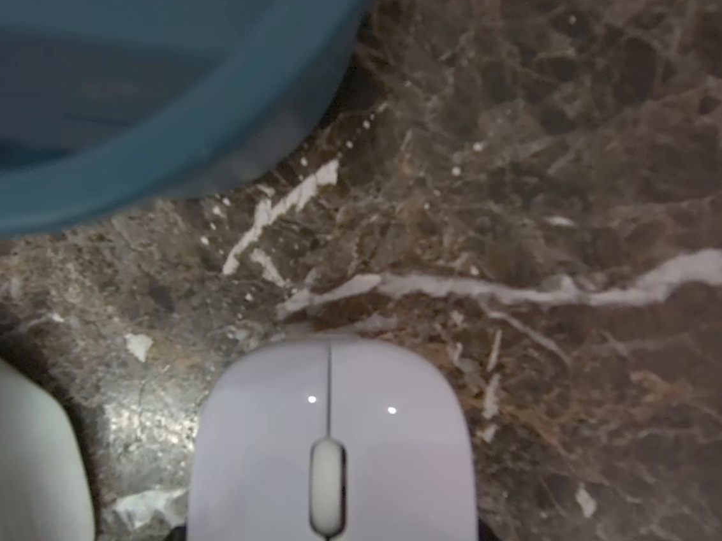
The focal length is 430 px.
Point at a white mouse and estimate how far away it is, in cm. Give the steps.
Pixel: (333, 531)
Edges: (189, 513), (476, 513)
Size in the image = 476 - 189 = 287 px
True size ≈ 5.2 cm
Depth = focal length × true size / size in the image = 430 × 5.2 / 287 = 7.8 cm
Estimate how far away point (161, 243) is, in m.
0.110
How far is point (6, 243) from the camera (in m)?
0.114
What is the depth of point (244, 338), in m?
0.111
